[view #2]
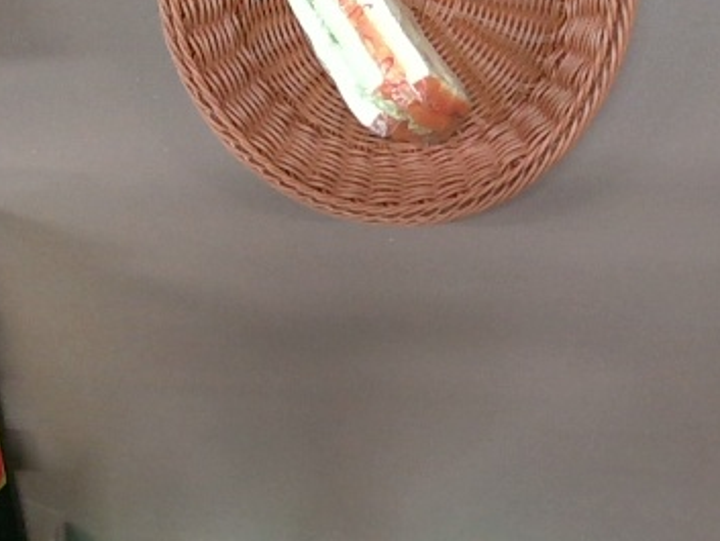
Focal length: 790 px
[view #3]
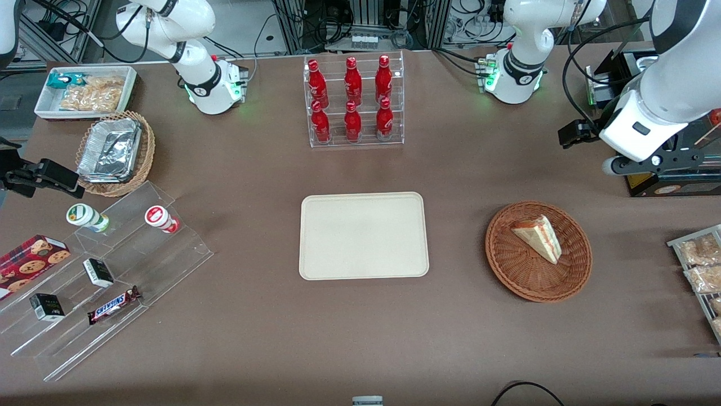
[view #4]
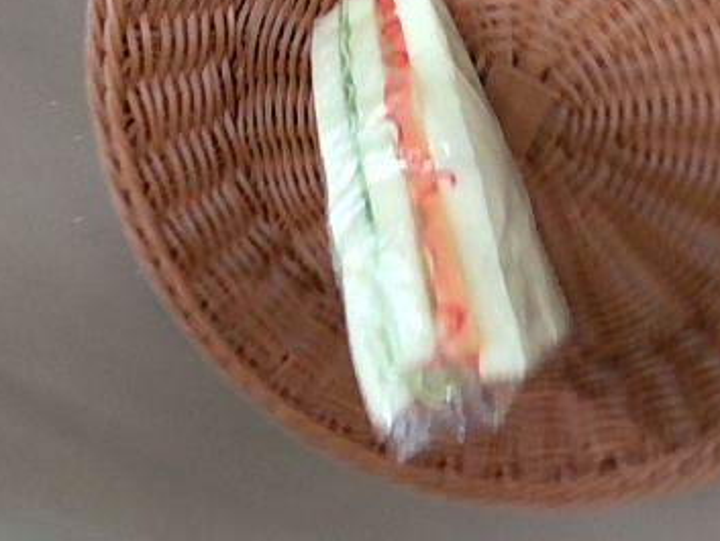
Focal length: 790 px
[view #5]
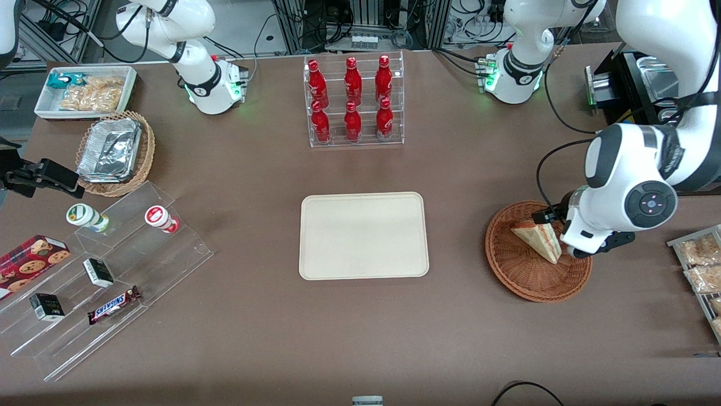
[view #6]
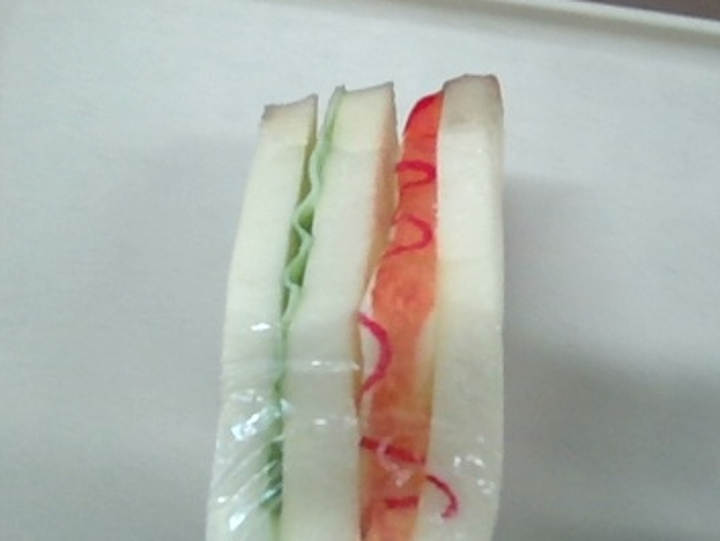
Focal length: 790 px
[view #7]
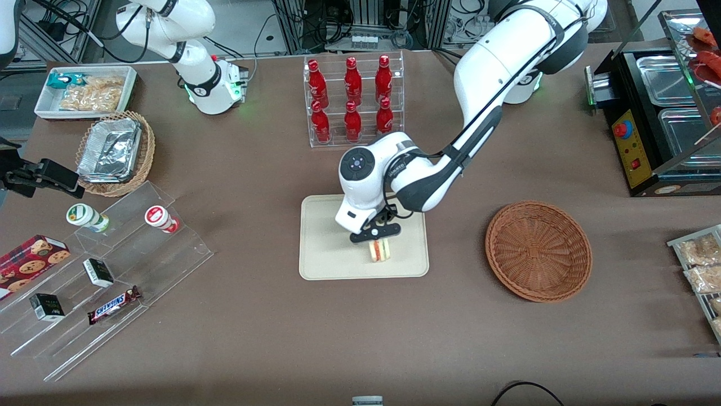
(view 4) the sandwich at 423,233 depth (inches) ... 8.8
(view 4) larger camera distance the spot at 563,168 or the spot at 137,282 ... spot at 137,282
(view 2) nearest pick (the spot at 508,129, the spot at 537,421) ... spot at 508,129
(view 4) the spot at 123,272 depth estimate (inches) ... 15.0
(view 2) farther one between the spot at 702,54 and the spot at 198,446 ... spot at 198,446
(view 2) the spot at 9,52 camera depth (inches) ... 23.6
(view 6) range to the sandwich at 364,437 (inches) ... 4.4
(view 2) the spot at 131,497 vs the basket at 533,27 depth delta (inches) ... 7.8
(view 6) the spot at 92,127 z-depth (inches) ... 9.7
